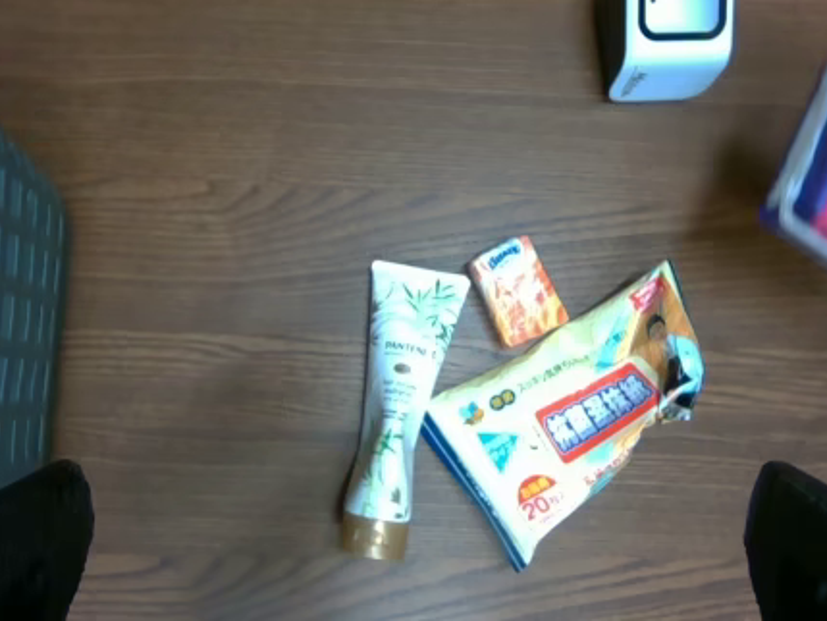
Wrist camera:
Q: Determine the axial distance between the fingertips and the white Pantene tube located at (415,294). I need it in inches. Leave out the unit.
A: 14.0
Q: From the wrist camera view, how far is the orange box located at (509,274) from the fingertips (inches)? Leave out the unit.
A: 15.7
Q: lateral offset of the white Pantene tube from the gripper fingers (inches)? Leave out the unit. Use signs: + is right.
A: 0.2
